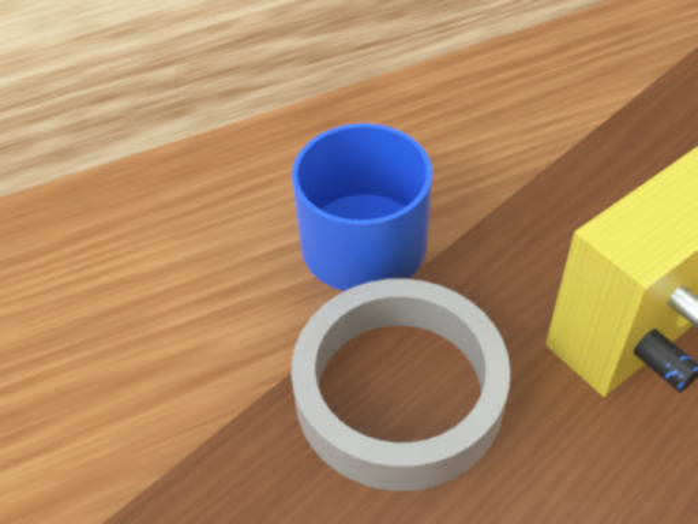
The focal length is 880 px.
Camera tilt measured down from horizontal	51°
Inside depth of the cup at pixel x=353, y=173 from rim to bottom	2 inches
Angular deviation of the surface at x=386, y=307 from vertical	0°
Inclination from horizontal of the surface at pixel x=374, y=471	90°
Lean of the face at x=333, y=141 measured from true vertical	1°
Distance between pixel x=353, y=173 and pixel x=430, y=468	7 inches
